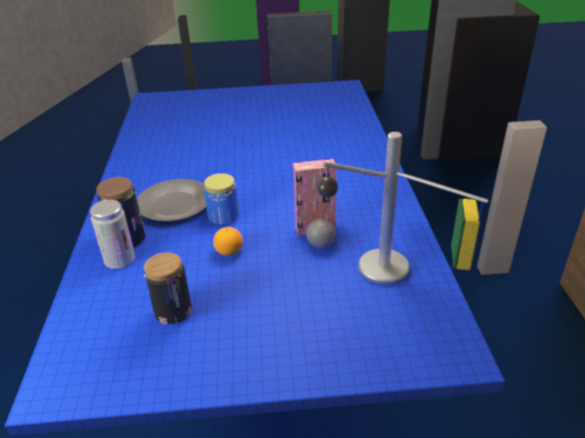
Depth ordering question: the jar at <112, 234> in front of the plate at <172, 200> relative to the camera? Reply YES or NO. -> YES
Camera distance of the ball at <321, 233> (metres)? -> 1.20 metres
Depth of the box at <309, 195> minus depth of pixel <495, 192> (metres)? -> -1.09 metres
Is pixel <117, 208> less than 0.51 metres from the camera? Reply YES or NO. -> NO
